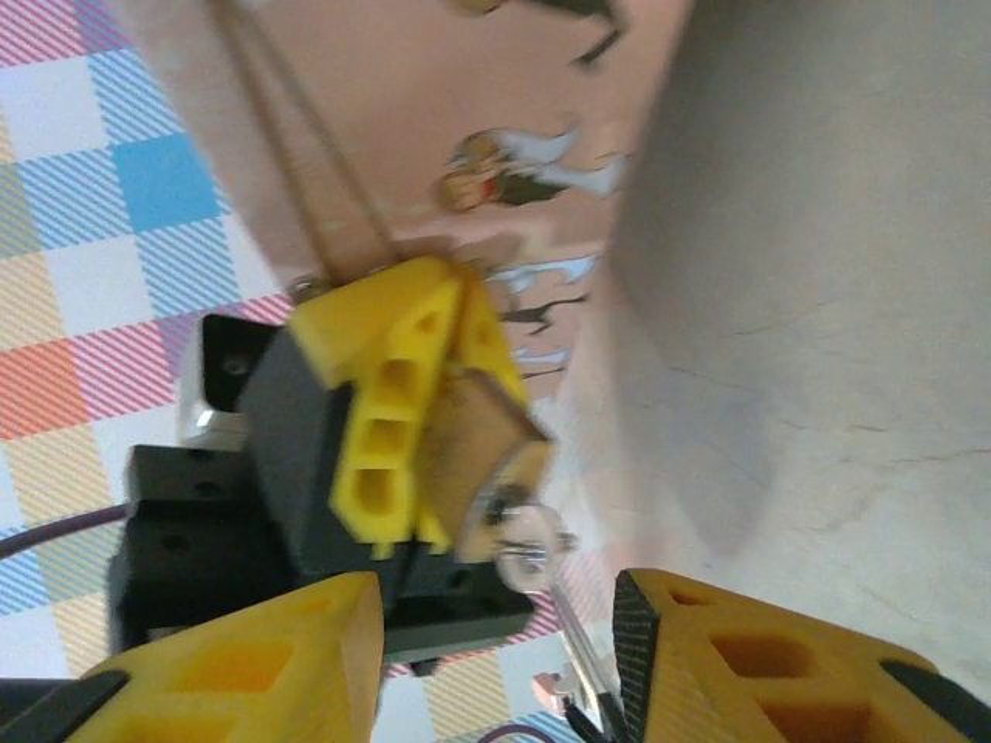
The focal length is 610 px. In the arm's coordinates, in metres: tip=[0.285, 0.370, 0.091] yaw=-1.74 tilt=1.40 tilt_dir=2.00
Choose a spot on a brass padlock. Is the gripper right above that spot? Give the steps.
Brass padlock: at (483, 446)
Going straight down, the gripper lands at: (960, 494)
Error right in the image ≈ -0.029 m
Error up in the image ≈ -0.008 m (as if seen from straight overhead; perspective puts the point's pixel above the landing spot)
Image right, in the arm's axes = (cos(yaw), sin(yaw)) = (cos(-1.74), sin(-1.74)) = (-0.168, -0.986)
Image up, in the arm's axes = (-sin(yaw), cos(yaw)) = (0.986, -0.168)
Move = error right × image right + error up × image up = -0.029 × (-0.168, -0.986) + (-0.008) × (0.986, -0.168) = (-0.003, 0.030) m
Goal = tip + move = (0.285, 0.370) + (-0.003, 0.030) = (0.282, 0.400) m
Length of the move = √((-0.003)² + 0.030²) = 0.030 m
Lined up (within 0.02 m)? 0.030 ≥ 0.02, so no
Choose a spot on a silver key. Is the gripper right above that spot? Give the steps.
Silver key: at (528, 537)
Going straight down, the gripper lands at: (960, 494)
Error right in the image ≈ -0.012 m
Error up in the image ≈ -0.013 m
Image right, in the arm's axes = (cos(yaw), sin(yaw)) = (cos(-1.74), sin(-1.74)) = (-0.168, -0.986)
Image up, in the arm's axes = (-sin(yaw), cos(yaw)) = (0.986, -0.168)
Move = error right × image right + error up × image up = -0.012 × (-0.168, -0.986) + (-0.013) × (0.986, -0.168) = (-0.011, 0.014) m
Goal = tip + move = (0.285, 0.370) + (-0.011, 0.014) = (0.274, 0.384) m
Length of the move = √((-0.011)² + 0.014²) = 0.018 m
Lined up (within 0.02 m)? 0.018 < 0.02, so yes
